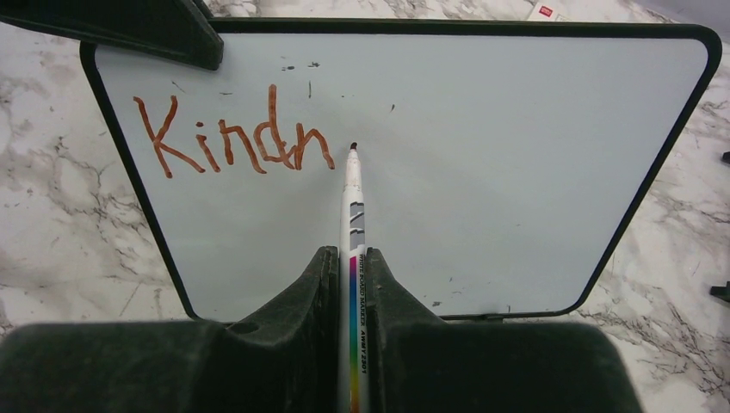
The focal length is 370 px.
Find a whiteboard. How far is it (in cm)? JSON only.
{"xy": [513, 122], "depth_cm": 19.2}
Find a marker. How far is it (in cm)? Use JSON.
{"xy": [353, 389], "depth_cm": 10.1}
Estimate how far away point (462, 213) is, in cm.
22.7
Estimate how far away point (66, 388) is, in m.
0.03
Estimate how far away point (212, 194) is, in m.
0.21
